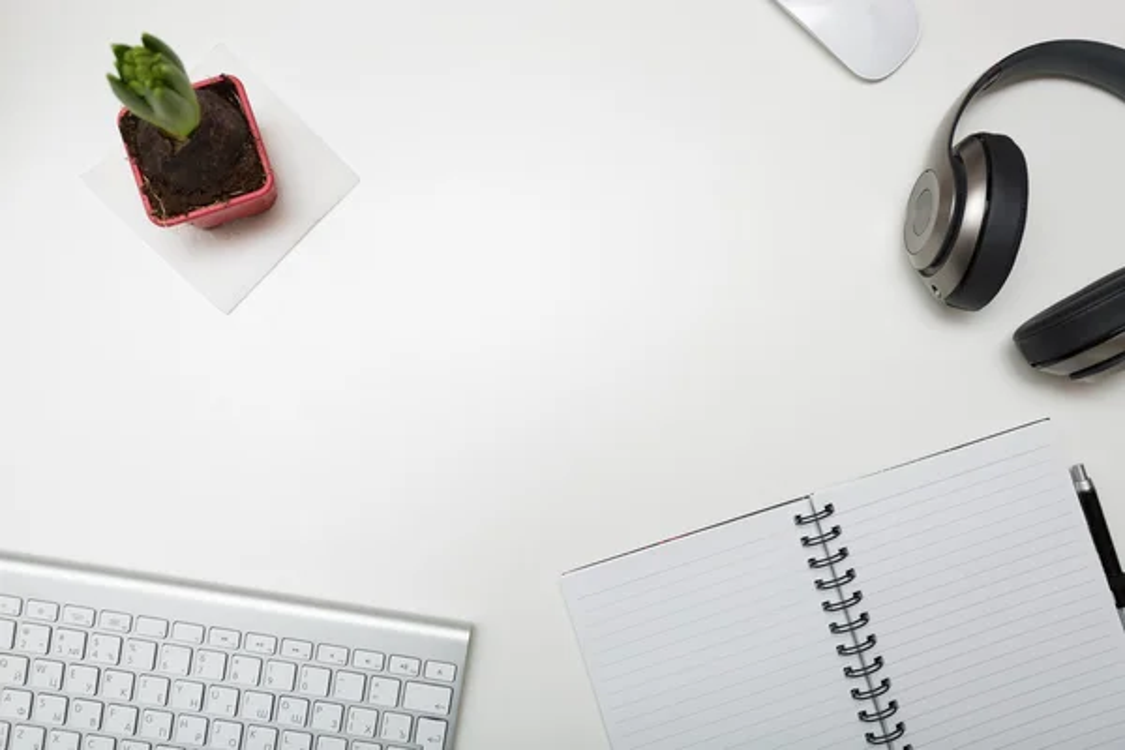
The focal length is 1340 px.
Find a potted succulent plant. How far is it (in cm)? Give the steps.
Location: (190, 139)
Endpoints: (126, 45), (240, 218)
Apparent size = sqrt((240 - 126)**2 + (218 - 45)**2) = 207 px
Physical size ~ 10.3 cm
Distance = focal length * physical size / apparent size = 1340 * 10.3 / 207 = 66.7 cm
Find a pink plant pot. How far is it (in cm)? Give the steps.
Location: (224, 207)
Endpoints: (175, 225), (257, 126)
Apparent size = sqrt((257 - 175)**2 + (225 - 126)**2) = 129 px
Physical size ~ 6.6 cm
Distance = focal length * physical size / apparent size = 1340 * 6.6 / 129 = 68.6 cm
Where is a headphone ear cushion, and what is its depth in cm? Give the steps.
Location: (996, 224)
Endpoints: (979, 308), (1013, 141)
Apparent size = sqrt((1013 - 979)**2 + (308 - 141)**2) = 170 px
Physical size ~ 8.5 cm
Distance = focal length * physical size / apparent size = 1340 * 8.5 / 170 = 67.0 cm
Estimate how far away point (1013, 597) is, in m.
0.71
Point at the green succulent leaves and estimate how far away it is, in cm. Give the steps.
Location: (156, 87)
Endpoints: (122, 45), (190, 134)
Apparent size = sqrt((190 - 122)**2 + (134 - 45)**2) = 112 px
Physical size ~ 5.0 cm
Distance = focal length * physical size / apparent size = 1340 * 5.0 / 112 = 59.8 cm
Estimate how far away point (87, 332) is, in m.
0.72
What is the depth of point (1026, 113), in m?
0.73
